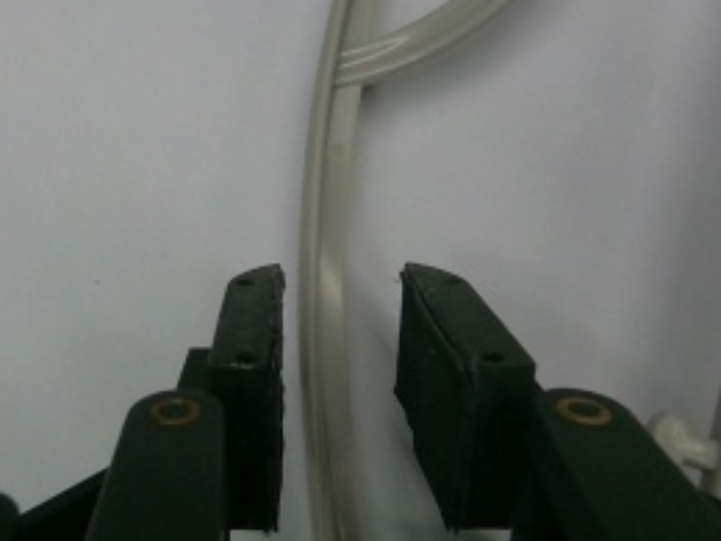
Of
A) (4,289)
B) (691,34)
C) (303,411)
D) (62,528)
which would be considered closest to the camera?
(62,528)

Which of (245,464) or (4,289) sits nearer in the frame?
(245,464)

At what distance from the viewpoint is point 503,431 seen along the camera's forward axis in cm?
7.4

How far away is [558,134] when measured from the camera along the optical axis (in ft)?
0.441

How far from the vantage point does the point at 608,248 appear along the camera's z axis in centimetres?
12.7

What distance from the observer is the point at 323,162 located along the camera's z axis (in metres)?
0.129

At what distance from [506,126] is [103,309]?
9.5 cm

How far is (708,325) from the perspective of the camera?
0.404 feet

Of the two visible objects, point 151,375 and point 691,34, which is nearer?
point 151,375

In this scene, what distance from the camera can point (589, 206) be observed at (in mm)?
130

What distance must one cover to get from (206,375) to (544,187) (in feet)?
0.278

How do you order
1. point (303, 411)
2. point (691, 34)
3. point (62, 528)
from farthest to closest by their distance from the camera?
point (691, 34), point (303, 411), point (62, 528)

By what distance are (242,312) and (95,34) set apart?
9.9 centimetres

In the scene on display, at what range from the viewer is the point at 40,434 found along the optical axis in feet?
0.372

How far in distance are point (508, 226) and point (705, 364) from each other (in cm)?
4.4

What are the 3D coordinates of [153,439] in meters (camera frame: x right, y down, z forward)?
(-0.022, 0.018, 0.061)

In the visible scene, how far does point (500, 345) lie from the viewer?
7.6cm

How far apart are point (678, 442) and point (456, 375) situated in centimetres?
4.2

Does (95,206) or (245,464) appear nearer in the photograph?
(245,464)

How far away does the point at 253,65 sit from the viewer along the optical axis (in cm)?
13.9

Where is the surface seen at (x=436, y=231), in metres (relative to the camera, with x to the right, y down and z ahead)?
(0.015, -0.008, 0.128)

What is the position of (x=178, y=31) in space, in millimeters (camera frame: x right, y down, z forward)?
(-44, -58, 142)

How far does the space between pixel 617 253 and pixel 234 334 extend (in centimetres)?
8.4
